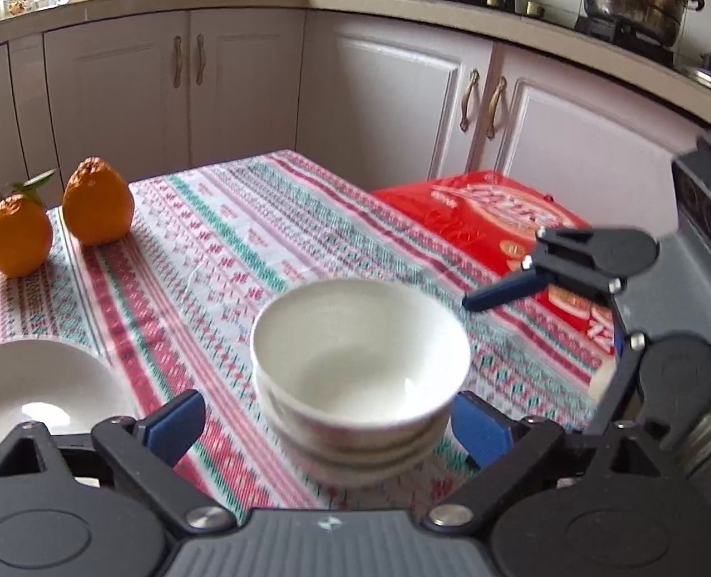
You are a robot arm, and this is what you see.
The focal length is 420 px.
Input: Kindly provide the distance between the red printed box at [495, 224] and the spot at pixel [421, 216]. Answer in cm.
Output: About 11 cm
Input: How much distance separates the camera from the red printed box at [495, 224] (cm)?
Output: About 57 cm
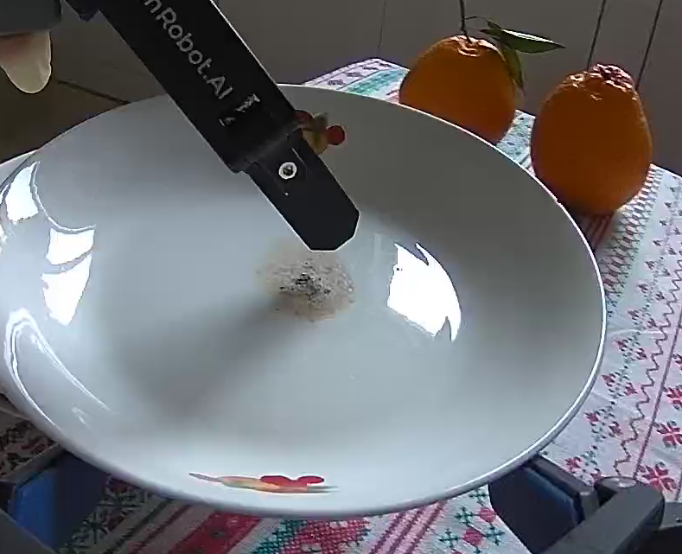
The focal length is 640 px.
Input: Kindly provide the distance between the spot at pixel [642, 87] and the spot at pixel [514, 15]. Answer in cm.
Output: About 24 cm
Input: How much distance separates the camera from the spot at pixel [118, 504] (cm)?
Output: About 20 cm
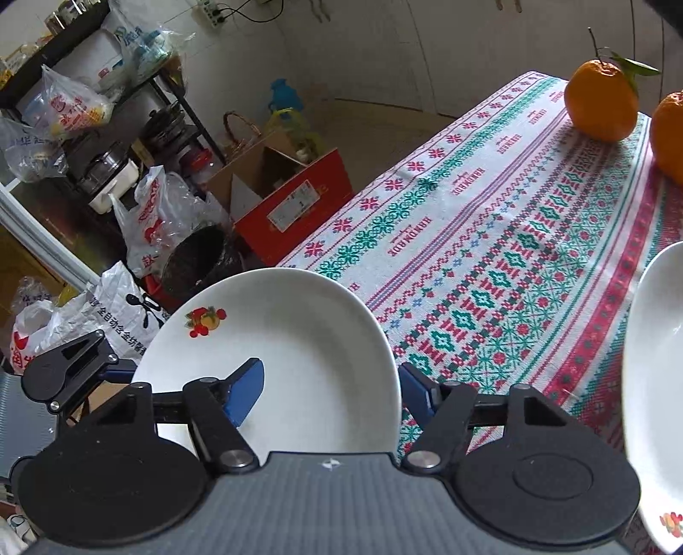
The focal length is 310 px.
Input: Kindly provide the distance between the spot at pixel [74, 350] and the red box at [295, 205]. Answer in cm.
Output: About 62 cm
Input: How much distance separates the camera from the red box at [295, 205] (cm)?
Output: About 74 cm
